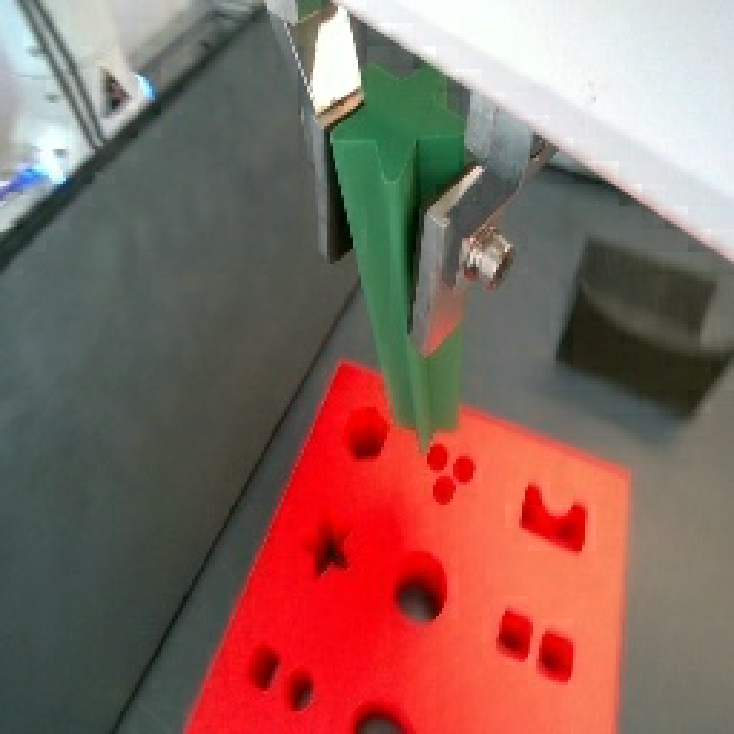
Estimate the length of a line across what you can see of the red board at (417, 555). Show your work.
Real span ≈ 24.2 cm
Edge pixels: (261, 548), (622, 565)
Span in pixels = √((622 − 261)² + (565 − 548)²) = 361 px
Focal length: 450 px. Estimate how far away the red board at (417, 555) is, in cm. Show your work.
Depth = focal length × real span / span in pixels = 450 × 24.2 / 361 = 30.2 cm
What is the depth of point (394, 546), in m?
0.308
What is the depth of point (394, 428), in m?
0.349
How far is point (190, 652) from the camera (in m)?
0.331
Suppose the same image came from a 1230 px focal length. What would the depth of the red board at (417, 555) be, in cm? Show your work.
Depth = focal length × real span / span in pixels = 1230 × 24.2 / 361 = 82.5 cm
